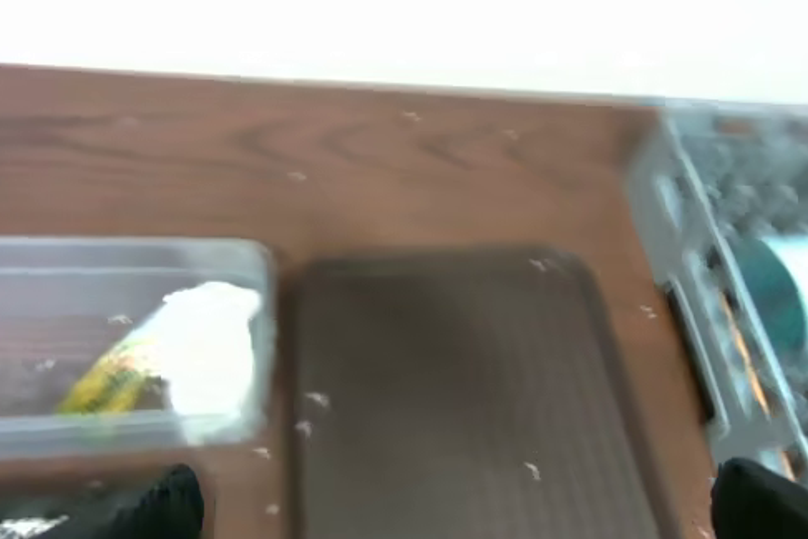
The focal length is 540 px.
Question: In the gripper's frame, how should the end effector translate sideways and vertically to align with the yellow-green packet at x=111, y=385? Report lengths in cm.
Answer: left: 25.0 / down: 15.5

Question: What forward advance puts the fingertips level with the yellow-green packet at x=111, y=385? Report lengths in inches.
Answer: 9.8

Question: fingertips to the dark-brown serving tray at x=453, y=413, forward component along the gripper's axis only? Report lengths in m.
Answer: 0.290

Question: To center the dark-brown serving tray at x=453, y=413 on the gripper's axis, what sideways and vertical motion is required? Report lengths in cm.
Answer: left: 0.3 / down: 21.1

